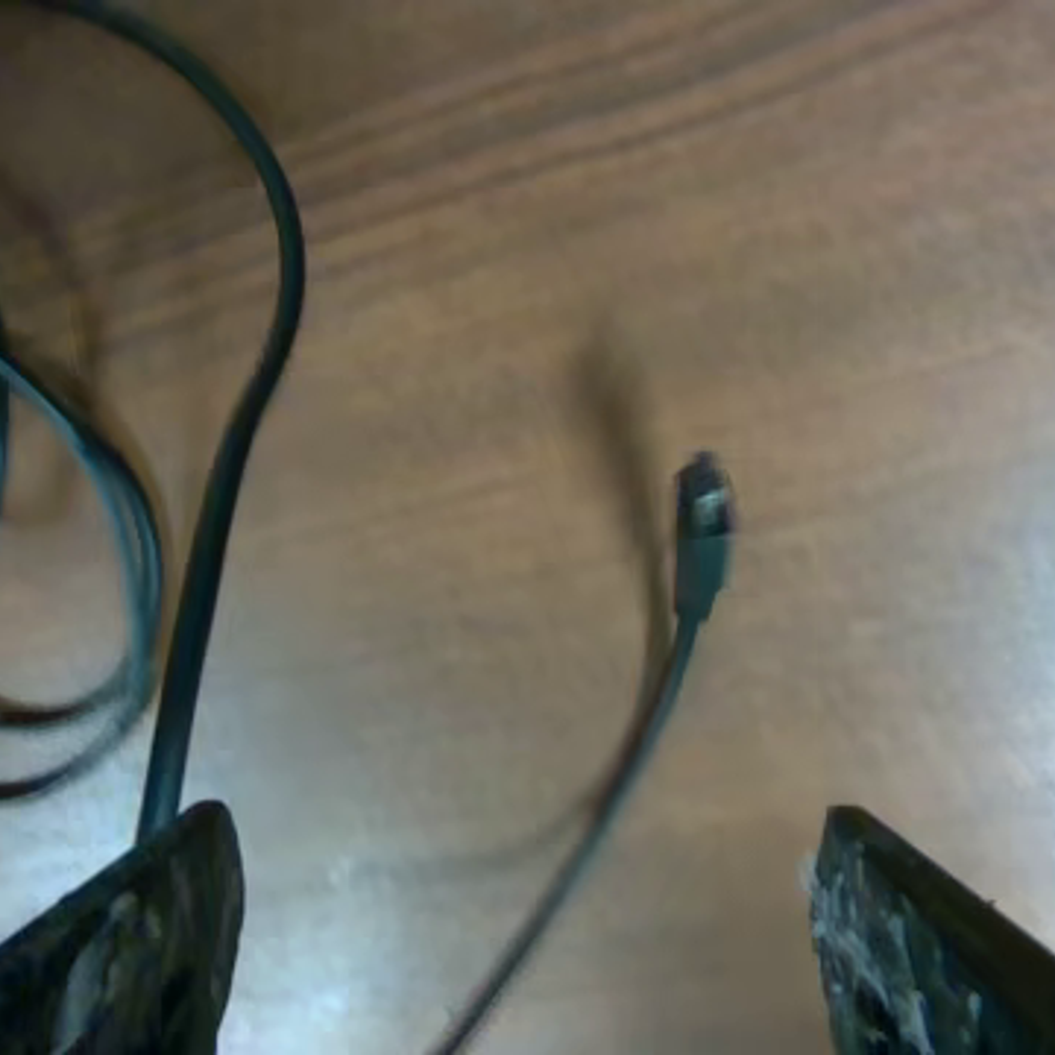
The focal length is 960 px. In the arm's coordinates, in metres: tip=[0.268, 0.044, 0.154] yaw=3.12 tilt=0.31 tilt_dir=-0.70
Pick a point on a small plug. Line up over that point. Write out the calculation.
Small plug: at (701, 526)
Where the gripper would land: (683, 515)
Gap right in the picture ≈ 0.005 m
Gap up in the picture ≈ -0.003 m
Picture right, in the arm's axes = (cos(yaw), sin(yaw)) = (cos(3.12), sin(3.12)) = (-1.000, 0.022)
Picture up, in the arm's axes = (-sin(yaw), cos(yaw)) = (-0.022, -1.000)
Move = gap right × picture right + gap up × picture up = 0.005 × (-1.000, 0.022) + (-0.003) × (-0.022, -1.000) = (-0.005, 0.003) m
Target = tip + move = (0.268, 0.044) + (-0.005, 0.003) = (0.263, 0.047) m
Length of the move = √((-0.005)² + 0.003²) = 0.006 m
Lined up before the move (within 0.02 m)? 0.006 < 0.02, so yes
